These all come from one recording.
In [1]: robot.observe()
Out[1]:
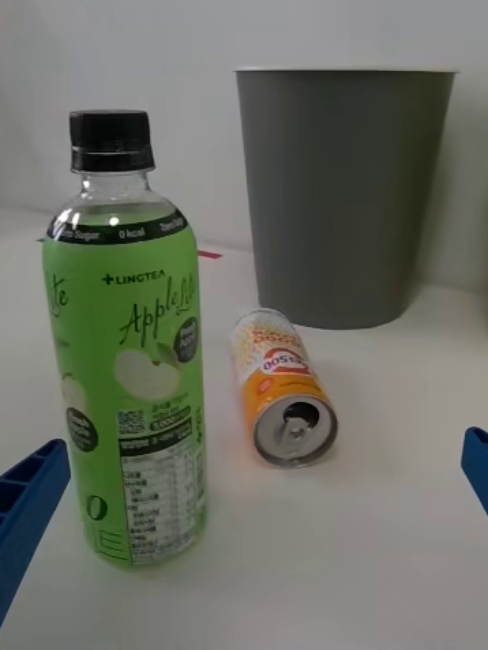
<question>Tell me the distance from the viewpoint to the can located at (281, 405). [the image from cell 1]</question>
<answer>30.8 cm.</answer>
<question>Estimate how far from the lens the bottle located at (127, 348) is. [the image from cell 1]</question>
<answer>21.1 cm.</answer>
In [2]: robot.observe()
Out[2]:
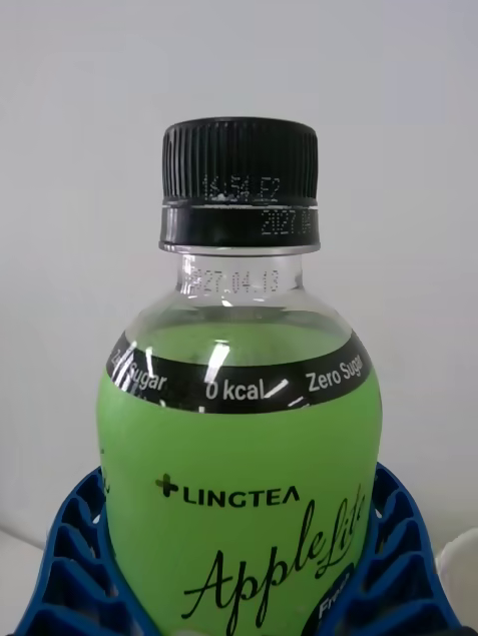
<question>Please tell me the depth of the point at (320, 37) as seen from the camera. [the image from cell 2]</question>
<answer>29.0 cm.</answer>
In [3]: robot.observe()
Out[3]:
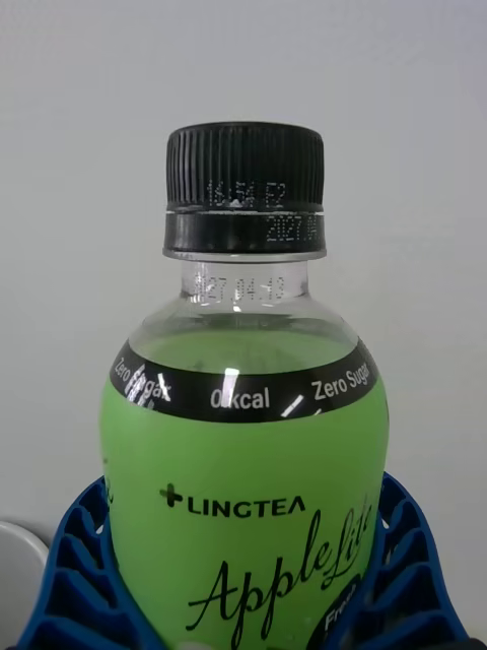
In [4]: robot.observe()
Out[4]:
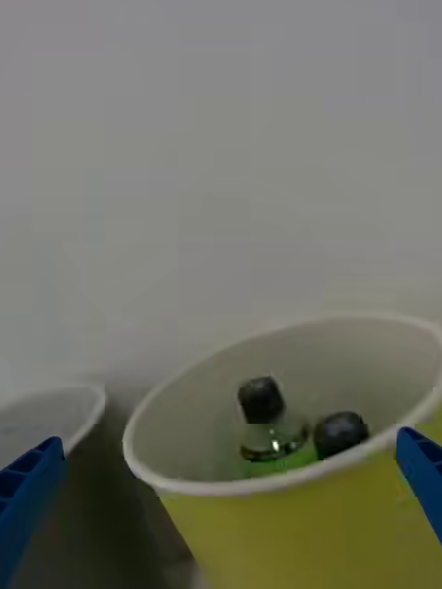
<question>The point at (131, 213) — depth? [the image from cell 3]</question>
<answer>19.9 cm.</answer>
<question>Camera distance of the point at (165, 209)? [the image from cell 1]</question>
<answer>21.0 cm.</answer>
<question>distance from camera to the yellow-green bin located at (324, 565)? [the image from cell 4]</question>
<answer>20.5 cm.</answer>
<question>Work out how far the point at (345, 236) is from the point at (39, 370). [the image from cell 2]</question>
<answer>40.7 cm.</answer>
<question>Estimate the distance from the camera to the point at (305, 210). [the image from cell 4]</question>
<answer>33.9 cm.</answer>
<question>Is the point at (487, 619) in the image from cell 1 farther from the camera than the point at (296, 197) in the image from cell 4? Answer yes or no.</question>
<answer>No.</answer>
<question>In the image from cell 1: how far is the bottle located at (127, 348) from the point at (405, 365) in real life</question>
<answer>28.9 cm.</answer>
